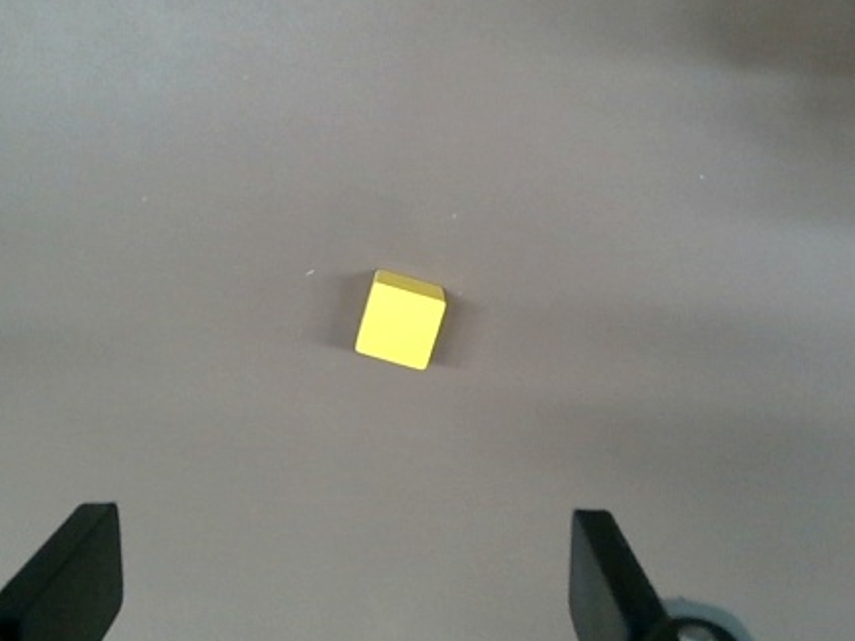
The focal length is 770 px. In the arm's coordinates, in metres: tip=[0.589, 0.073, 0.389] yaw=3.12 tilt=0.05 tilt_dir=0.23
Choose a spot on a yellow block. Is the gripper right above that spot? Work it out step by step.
Yellow block: at (405, 306)
Where the gripper would land: (411, 261)
Offset right in the image ≈ -0.003 m
Offset up in the image ≈ -0.023 m
Image right, in the arm's axes = (cos(yaw), sin(yaw)) = (cos(3.12), sin(3.12)) = (-1.000, 0.022)
Image up, in the arm's axes = (-sin(yaw), cos(yaw)) = (-0.022, -1.000)
Move = offset right × image right + offset up × image up = -0.003 × (-1.000, 0.022) + (-0.023) × (-0.022, -1.000) = (0.004, 0.023) m
Target = tip + move = (0.589, 0.073) + (0.004, 0.023) = (0.593, 0.096) m
Length of the move = √(0.004² + 0.023²) = 0.023 m
Lined up (within 0.02 m)? 0.023 ≥ 0.02, so no
